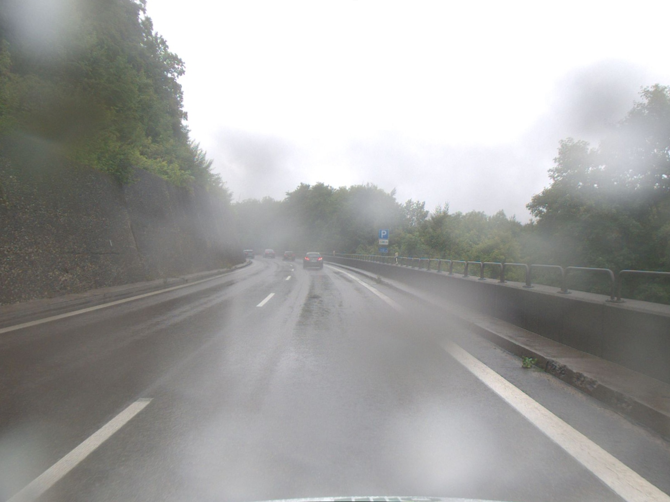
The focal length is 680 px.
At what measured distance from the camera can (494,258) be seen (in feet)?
244

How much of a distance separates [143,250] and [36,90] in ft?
27.5

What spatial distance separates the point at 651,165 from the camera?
29983mm

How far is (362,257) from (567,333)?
107 feet

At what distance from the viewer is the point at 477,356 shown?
1013 centimetres

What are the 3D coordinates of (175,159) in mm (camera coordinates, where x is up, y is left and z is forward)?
(6312, 11525, 49102)

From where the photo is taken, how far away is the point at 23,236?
57.1 ft

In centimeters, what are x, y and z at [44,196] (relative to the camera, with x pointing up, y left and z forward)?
(150, 836, 1971)

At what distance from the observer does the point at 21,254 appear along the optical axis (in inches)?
675

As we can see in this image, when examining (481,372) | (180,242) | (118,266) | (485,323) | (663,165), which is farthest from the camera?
(180,242)

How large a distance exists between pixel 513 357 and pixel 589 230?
25.5 m

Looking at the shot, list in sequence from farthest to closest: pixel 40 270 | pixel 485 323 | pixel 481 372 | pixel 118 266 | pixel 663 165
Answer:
pixel 663 165 > pixel 118 266 > pixel 40 270 > pixel 485 323 > pixel 481 372

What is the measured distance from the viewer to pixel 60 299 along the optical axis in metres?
18.1

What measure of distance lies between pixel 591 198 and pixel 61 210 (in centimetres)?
2229

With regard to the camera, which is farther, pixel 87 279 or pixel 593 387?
pixel 87 279

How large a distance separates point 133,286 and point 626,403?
69.3ft

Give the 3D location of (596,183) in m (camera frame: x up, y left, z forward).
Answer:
(2.93, -11.87, 30.42)

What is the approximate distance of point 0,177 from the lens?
1696cm

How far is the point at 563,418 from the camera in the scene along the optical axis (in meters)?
6.30

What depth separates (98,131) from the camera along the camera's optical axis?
33.0 meters

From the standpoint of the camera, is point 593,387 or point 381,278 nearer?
point 593,387

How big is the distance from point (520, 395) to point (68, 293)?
50.5 feet

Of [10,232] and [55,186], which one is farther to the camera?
[55,186]
